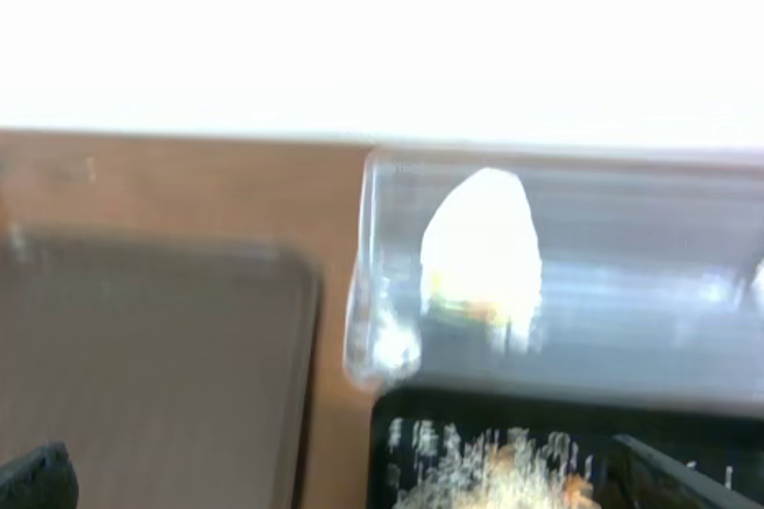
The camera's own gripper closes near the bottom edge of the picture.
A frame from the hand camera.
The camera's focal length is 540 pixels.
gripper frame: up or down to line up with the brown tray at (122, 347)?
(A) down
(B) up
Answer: A
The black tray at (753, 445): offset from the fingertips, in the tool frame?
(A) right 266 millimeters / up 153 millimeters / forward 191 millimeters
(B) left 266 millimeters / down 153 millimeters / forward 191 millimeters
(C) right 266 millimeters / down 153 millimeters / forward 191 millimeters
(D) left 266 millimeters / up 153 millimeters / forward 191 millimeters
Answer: C
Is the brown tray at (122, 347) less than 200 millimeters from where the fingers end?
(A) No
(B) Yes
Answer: A
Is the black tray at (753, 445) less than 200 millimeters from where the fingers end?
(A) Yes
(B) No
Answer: B
